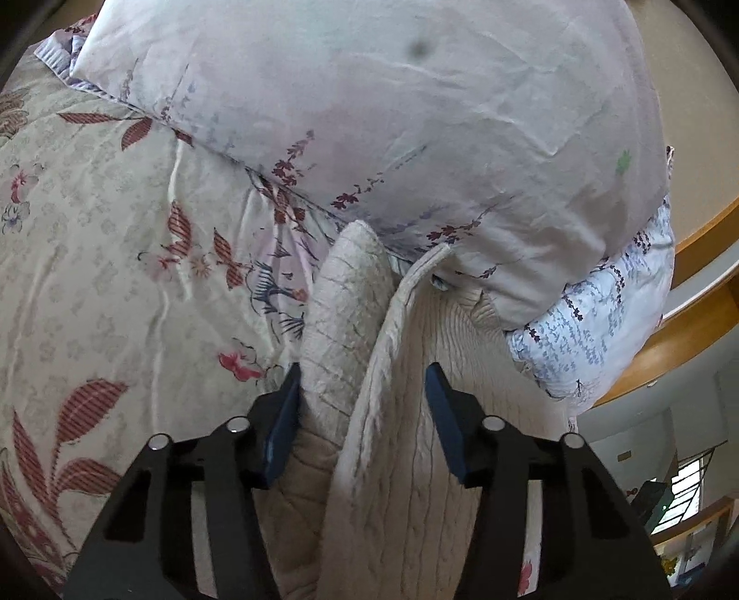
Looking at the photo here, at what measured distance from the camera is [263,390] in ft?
0.351

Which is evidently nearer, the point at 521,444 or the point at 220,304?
the point at 521,444

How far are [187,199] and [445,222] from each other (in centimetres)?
14.0

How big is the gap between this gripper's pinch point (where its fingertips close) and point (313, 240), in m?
0.081

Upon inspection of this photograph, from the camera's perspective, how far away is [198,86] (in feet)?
0.283

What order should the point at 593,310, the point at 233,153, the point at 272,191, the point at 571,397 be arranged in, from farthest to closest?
1. the point at 571,397
2. the point at 593,310
3. the point at 272,191
4. the point at 233,153

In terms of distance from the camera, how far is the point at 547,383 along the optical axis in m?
0.360

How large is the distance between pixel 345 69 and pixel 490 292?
8.14 inches

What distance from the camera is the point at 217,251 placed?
0.114m

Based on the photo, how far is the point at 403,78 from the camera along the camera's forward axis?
0.089 m

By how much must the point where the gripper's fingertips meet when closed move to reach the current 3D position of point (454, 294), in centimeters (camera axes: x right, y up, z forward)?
(7.1, 4.0, 9.5)

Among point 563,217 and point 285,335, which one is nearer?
point 285,335

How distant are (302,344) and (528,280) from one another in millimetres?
198

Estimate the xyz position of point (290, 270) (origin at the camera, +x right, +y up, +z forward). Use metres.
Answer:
(-0.039, 0.016, 0.140)

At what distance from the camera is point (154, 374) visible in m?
0.078

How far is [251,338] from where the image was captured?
11.2 centimetres

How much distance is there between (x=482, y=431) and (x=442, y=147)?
0.118m

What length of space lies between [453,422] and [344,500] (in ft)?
0.146

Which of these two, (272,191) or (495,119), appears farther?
(272,191)

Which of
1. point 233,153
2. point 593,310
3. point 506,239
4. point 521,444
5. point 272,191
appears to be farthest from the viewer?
point 593,310

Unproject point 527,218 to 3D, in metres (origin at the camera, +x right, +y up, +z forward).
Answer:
(0.100, 0.052, 0.152)

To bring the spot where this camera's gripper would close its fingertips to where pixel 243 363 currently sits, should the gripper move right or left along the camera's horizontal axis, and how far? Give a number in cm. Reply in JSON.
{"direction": "left", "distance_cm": 5.0}

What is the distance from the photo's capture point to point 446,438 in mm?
85

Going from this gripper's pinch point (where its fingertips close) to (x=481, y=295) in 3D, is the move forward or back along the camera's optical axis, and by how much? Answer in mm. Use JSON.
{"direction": "forward", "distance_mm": 104}

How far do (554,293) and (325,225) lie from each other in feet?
0.807

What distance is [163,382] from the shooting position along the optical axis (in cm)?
7.9

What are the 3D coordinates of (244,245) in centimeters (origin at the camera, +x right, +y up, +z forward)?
(-5.9, 2.7, 12.5)
